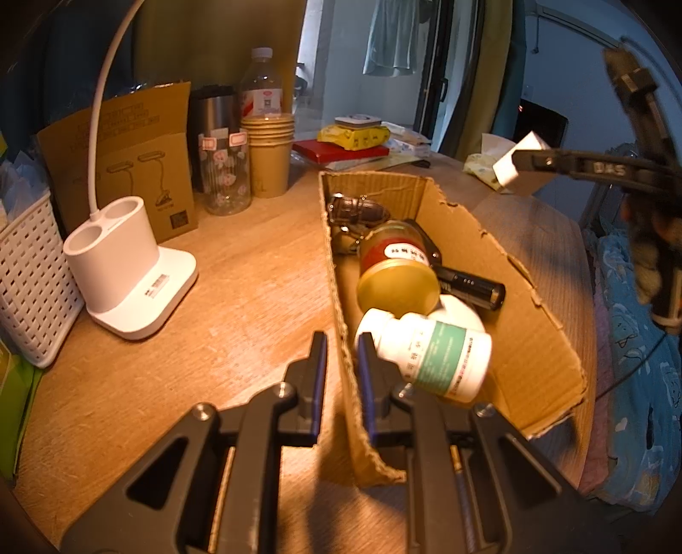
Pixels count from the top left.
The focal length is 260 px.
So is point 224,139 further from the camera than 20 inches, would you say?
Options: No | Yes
No
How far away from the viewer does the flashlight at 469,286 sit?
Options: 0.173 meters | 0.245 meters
0.173 meters
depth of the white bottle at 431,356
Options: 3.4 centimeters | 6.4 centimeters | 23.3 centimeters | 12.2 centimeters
12.2 centimeters
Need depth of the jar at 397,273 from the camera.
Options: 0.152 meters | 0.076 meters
0.152 meters
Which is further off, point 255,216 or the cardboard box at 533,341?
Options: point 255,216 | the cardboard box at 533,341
point 255,216
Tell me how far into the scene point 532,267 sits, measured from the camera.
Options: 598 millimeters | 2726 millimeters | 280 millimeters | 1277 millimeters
280 millimeters
